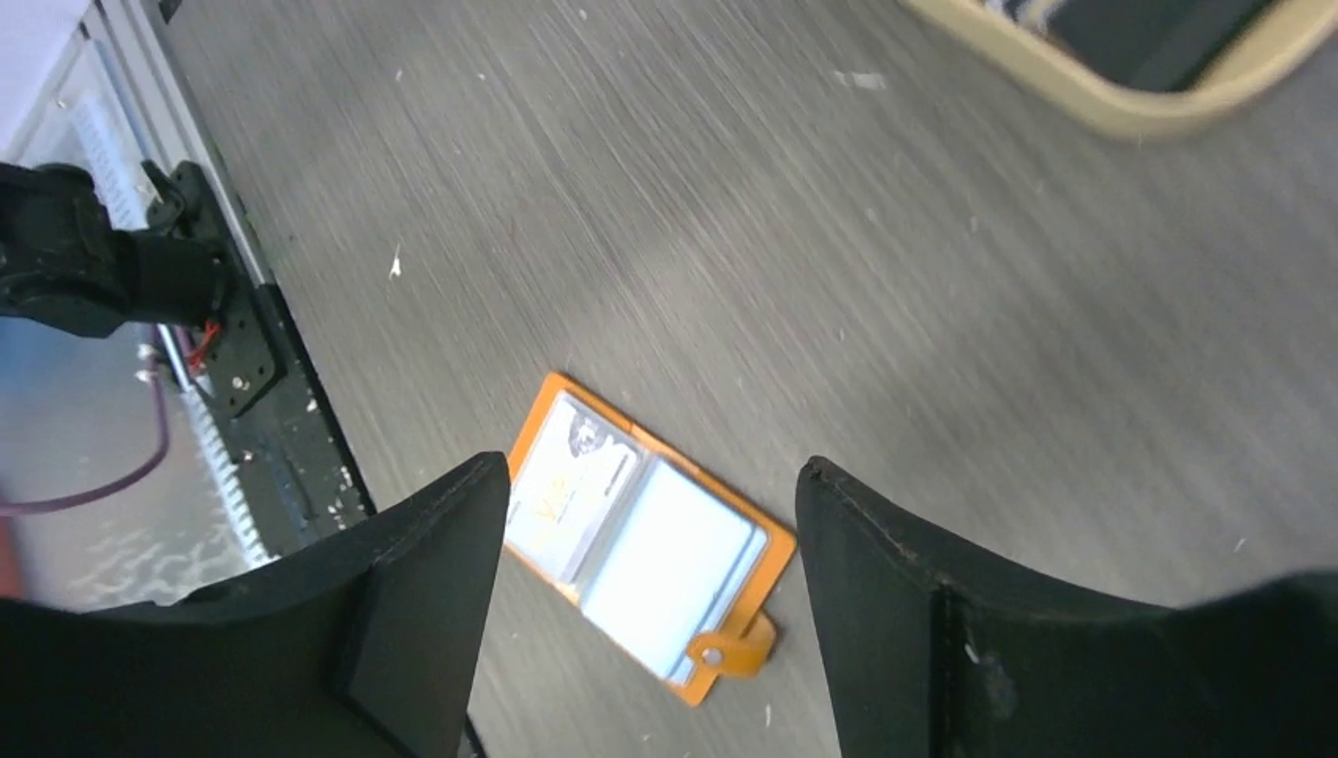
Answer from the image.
(1) With the camera as the reference point, is the oval tan tray located at x=1130, y=114 closer or farther than the card holder located at x=652, y=545?
Solution: closer
(2) Toward the oval tan tray located at x=1130, y=114: must the card holder located at x=652, y=545 shift left or right in the frame?
Solution: right
(3) If someone slid the card holder located at x=652, y=545 over to the oval tan tray located at x=1130, y=114, would it travel up or down in the frame?
Solution: up
